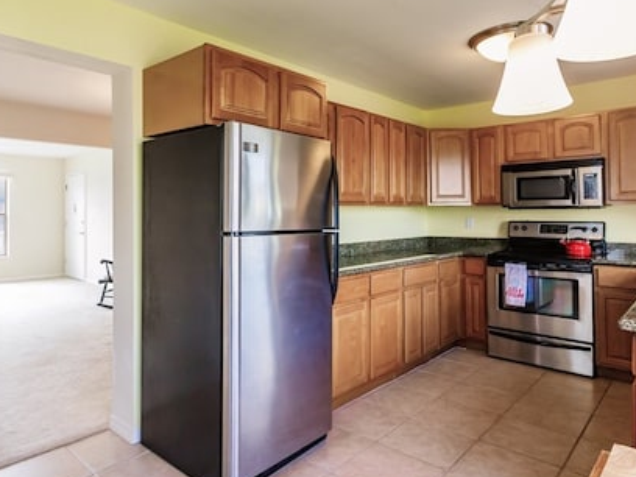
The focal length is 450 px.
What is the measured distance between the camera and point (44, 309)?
19.0 feet

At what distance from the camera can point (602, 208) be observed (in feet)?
13.8

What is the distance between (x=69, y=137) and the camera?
508 centimetres

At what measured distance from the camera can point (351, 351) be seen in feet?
10.3

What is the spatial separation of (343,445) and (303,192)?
1460 mm

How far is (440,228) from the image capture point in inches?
206

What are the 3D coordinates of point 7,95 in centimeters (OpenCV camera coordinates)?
(-324, -148, 428)

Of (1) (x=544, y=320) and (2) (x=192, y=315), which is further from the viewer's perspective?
(1) (x=544, y=320)

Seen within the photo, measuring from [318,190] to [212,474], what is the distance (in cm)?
151

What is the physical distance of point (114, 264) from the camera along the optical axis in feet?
8.73

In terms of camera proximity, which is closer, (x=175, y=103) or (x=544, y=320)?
(x=175, y=103)

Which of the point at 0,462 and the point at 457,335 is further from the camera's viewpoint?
the point at 457,335

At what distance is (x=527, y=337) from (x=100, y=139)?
17.0ft

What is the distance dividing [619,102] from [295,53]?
2.95m

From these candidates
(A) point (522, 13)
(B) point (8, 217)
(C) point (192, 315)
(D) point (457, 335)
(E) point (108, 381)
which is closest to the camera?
(C) point (192, 315)

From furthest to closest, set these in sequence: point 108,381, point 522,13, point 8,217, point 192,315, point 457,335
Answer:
1. point 8,217
2. point 457,335
3. point 108,381
4. point 522,13
5. point 192,315

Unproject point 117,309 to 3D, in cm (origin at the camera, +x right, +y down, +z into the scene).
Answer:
(-122, 43, 263)

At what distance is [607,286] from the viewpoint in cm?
372

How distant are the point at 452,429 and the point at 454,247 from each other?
2531mm

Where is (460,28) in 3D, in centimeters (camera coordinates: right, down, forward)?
(91, -136, 288)

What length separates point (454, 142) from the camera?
4600mm

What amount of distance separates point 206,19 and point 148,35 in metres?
0.36

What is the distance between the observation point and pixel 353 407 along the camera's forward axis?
3.15 meters
